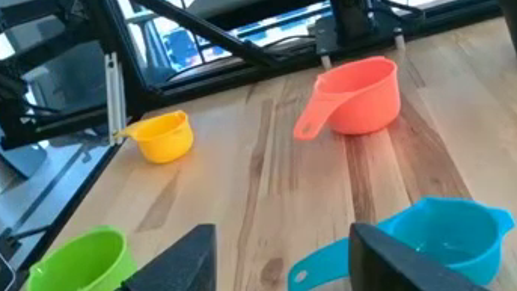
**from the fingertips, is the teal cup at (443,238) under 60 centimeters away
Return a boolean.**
true

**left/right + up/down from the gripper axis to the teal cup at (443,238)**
right: 11.8 centimeters / down: 10.3 centimeters

